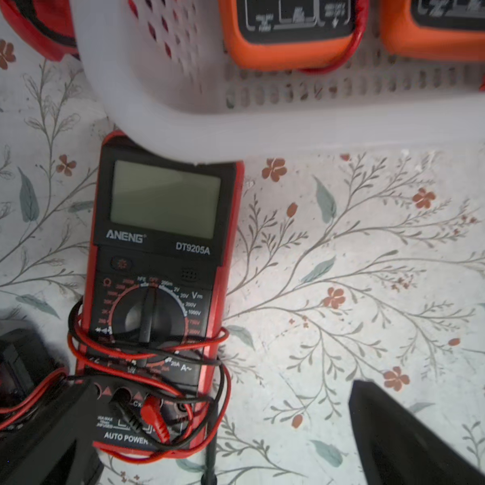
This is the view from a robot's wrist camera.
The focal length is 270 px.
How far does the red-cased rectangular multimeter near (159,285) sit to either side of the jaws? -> left 3.6 cm
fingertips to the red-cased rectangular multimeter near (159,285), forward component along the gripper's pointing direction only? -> 7.3 cm
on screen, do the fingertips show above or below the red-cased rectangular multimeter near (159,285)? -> below
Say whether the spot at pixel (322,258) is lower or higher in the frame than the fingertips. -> higher
